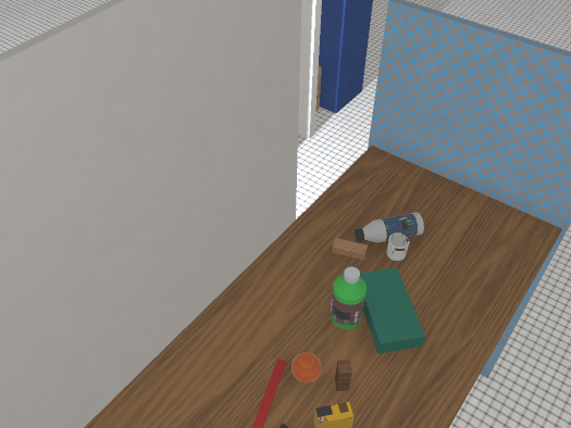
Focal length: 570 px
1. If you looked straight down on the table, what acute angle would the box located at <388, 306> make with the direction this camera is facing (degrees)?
11
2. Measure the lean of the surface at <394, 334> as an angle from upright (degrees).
90
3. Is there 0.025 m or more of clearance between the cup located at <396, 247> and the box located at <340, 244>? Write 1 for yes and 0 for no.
1
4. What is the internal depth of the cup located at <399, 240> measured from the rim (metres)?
0.044
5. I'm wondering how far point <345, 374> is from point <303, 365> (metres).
0.078
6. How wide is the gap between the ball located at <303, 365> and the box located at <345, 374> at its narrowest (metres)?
0.027
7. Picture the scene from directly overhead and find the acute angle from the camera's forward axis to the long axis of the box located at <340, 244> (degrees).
73
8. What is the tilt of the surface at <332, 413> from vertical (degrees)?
90
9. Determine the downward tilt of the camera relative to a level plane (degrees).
45
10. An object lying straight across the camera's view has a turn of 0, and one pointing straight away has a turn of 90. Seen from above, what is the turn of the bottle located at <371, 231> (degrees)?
15
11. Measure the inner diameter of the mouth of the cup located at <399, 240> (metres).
0.042
